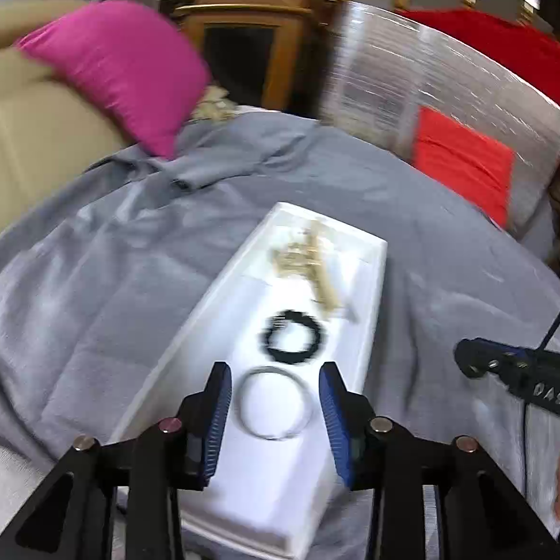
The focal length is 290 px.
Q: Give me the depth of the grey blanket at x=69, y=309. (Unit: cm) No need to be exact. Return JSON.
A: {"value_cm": 24}
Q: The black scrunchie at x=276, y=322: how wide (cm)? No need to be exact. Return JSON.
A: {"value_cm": 5}
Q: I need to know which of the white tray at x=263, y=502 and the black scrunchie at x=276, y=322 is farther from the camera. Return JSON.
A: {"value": "black scrunchie"}
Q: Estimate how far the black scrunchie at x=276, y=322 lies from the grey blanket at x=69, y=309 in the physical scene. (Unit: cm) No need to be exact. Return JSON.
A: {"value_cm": 21}
